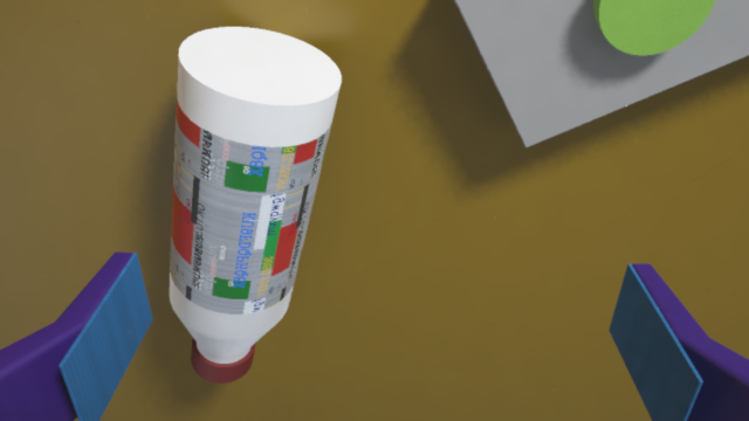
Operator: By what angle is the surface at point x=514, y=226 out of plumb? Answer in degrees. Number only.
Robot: 90
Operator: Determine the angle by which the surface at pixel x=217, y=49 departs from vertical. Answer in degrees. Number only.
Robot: 0
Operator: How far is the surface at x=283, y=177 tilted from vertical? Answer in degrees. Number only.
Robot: 55
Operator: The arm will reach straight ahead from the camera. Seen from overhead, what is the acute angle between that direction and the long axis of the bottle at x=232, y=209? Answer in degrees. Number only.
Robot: 10
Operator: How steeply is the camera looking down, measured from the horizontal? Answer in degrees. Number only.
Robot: 52
